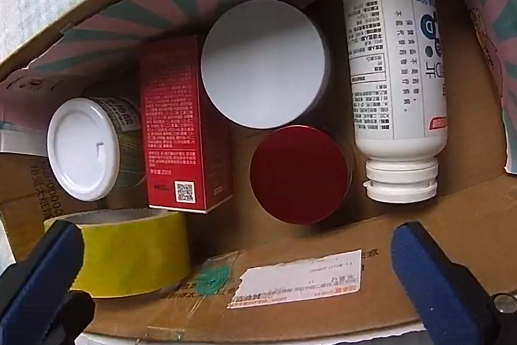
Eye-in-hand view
> Determine the physical width of the round white-lidded tub located at (265,57).
approximately 0.067 m
> Tell me which of the white bottle located at (400,121) and the round white-lidded tub located at (265,57) sits nearer to the lens.
the white bottle
